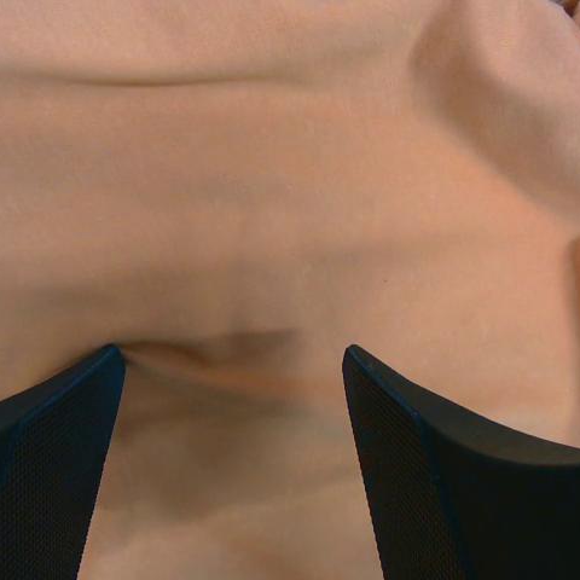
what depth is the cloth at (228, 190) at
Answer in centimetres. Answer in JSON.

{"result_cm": 15.2}

